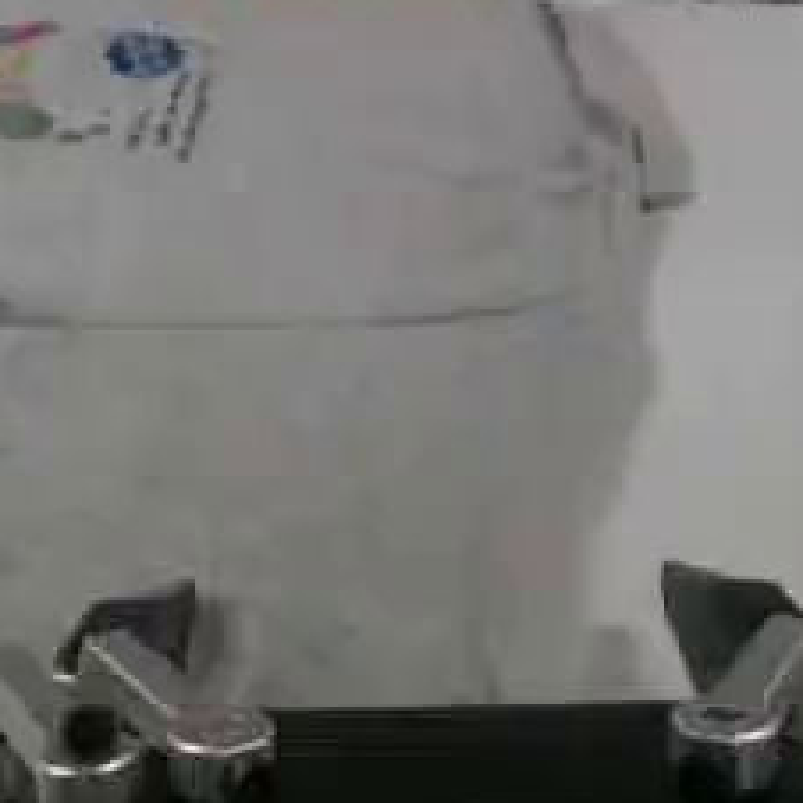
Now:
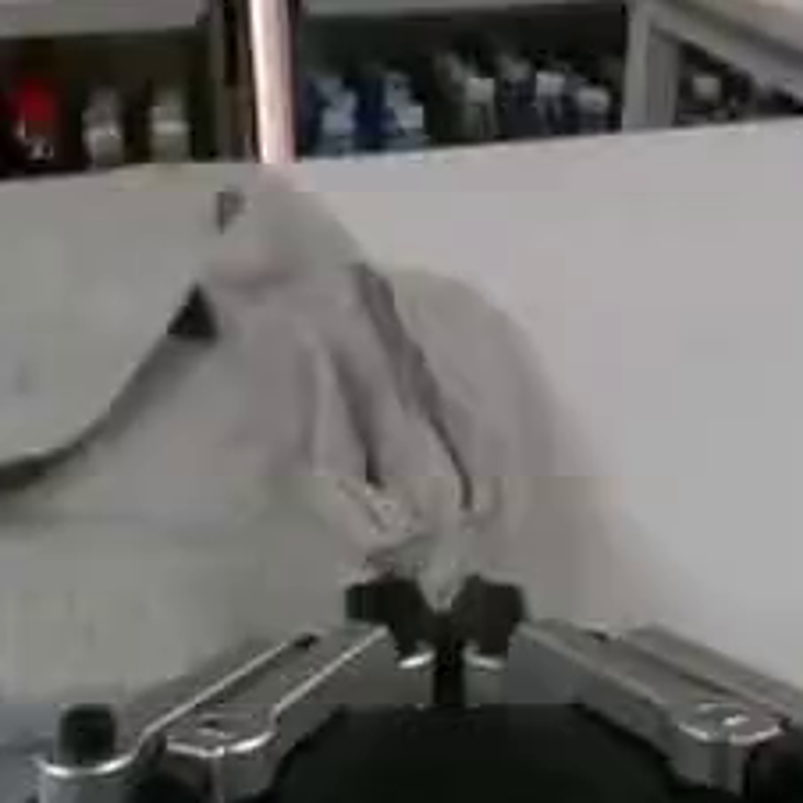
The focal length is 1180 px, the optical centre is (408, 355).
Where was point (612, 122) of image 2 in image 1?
hidden
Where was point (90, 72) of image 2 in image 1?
out of view
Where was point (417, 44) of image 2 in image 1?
out of view
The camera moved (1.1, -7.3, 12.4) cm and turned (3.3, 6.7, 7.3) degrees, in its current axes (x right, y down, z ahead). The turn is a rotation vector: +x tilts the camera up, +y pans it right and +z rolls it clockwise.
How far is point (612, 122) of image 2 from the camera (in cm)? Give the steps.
Same point in image 1: hidden, so can't triangulate
Depth ~ 135.8 cm
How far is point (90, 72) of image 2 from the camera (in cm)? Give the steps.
Same point in image 1: out of view, so can't triangulate
Depth ~ 136.1 cm
